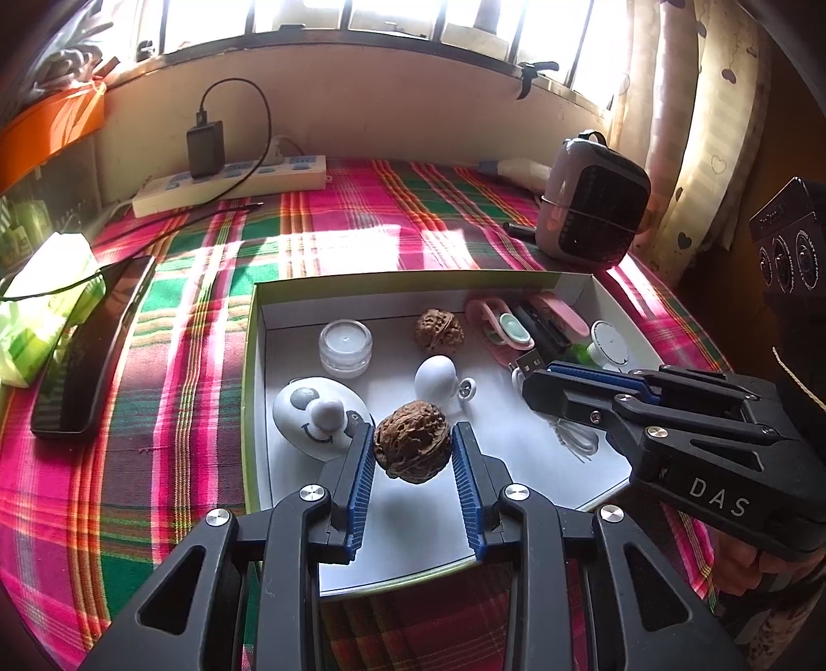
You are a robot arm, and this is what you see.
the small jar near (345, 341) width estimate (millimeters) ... 26
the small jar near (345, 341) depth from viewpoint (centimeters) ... 15.5
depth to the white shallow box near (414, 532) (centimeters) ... 11.7
